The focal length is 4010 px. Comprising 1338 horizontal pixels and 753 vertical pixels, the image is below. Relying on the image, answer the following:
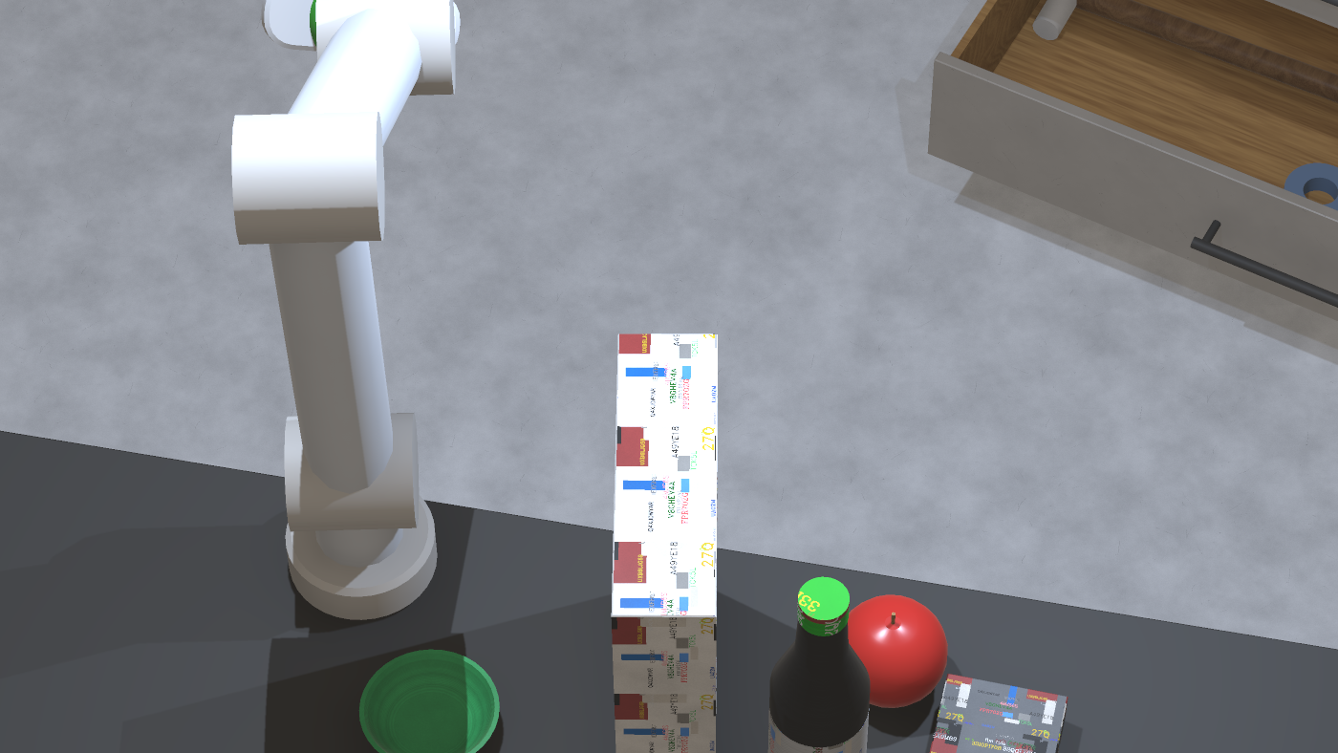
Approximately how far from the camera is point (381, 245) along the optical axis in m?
3.857

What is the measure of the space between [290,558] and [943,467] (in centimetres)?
122.4

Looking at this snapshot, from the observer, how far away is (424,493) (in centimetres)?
368.3

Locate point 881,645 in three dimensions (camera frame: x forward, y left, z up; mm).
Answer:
(2498, -132, -167)

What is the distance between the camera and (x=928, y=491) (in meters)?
3.680

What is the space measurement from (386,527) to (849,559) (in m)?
1.166

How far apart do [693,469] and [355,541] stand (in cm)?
31.6

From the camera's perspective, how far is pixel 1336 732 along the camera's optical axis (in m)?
2.531

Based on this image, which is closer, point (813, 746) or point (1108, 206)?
point (813, 746)

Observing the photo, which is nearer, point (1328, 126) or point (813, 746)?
point (813, 746)

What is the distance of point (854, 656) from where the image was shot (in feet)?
7.780

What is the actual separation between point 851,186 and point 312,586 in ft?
4.671

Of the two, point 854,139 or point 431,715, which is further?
point 854,139

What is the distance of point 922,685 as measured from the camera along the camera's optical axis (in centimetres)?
250.7

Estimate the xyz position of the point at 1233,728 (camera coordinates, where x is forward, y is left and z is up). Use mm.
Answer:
(2533, -356, -222)

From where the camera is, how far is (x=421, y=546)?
8.460 feet

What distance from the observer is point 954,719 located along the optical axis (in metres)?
2.504
